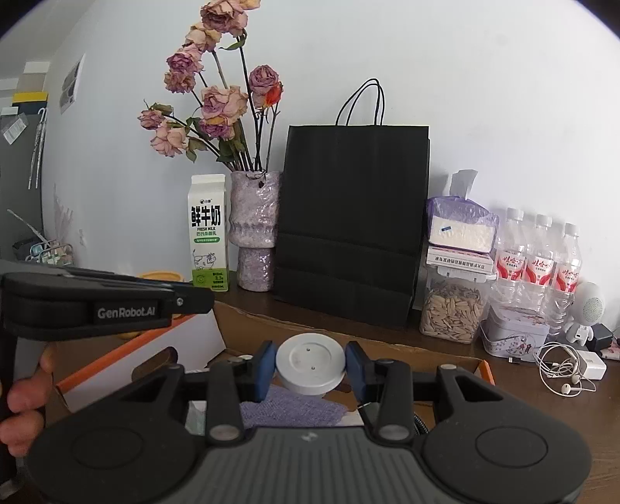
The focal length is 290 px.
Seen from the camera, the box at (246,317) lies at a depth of 332 millimetres.
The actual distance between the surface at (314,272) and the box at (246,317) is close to 199 millimetres.
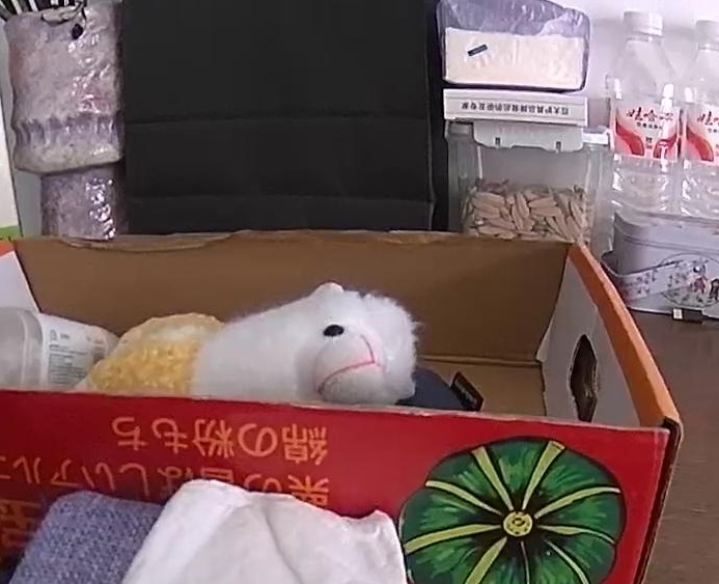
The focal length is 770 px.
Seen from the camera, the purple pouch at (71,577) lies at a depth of 171 millimetres.
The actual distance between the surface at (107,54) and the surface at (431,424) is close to 542 millimetres.
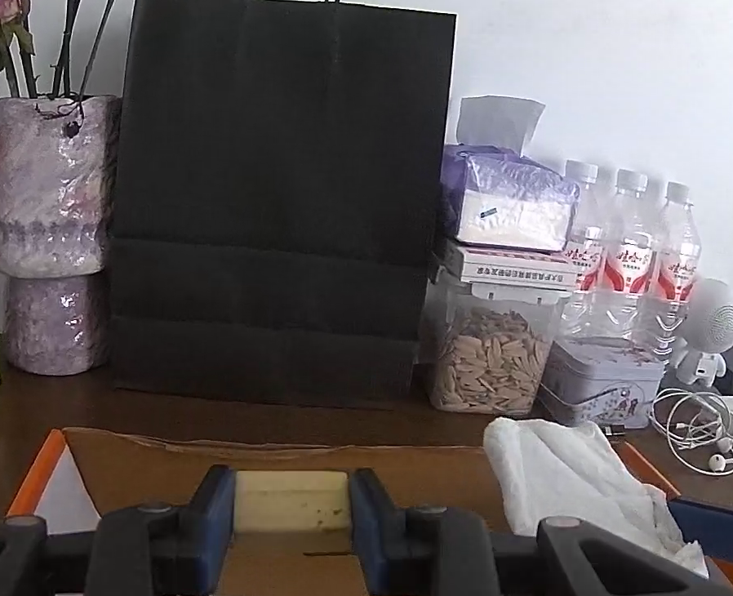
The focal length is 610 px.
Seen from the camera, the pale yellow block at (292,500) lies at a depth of 129 millimetres.
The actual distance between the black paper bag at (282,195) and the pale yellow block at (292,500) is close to 355 millimetres.
